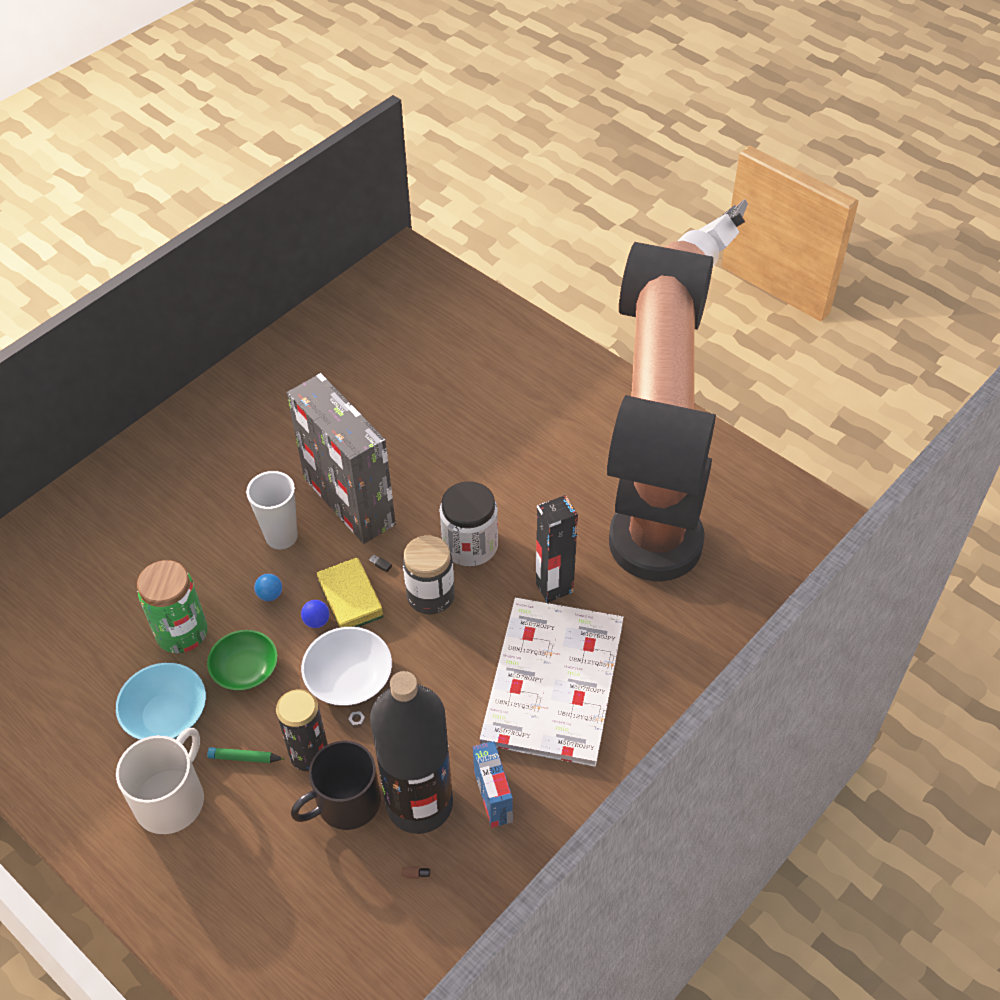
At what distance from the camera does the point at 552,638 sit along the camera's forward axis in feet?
6.150

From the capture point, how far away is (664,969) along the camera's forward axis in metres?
1.944

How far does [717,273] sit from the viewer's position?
10.803 feet

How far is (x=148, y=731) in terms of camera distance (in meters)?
1.804

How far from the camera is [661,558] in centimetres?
193.4

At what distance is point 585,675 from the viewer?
183.8 cm

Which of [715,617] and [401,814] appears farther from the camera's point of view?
[715,617]

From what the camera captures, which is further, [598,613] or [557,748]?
[598,613]

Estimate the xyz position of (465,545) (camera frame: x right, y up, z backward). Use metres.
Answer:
(-0.050, -0.066, -1.923)

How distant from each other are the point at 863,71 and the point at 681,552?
2.390 meters

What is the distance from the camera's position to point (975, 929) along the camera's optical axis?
2.291 meters

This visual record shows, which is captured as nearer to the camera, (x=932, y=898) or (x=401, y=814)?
(x=401, y=814)

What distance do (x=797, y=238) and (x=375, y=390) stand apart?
1.320 metres

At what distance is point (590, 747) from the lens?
1.771 m

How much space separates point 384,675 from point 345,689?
0.190 feet

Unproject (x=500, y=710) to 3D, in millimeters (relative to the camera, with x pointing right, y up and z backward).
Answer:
(1, -285, -1806)

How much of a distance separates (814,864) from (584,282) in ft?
5.032

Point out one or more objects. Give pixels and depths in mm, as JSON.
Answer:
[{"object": "book", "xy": [553, 682], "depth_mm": 1831}, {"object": "mug", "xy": [342, 781], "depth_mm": 1758}]
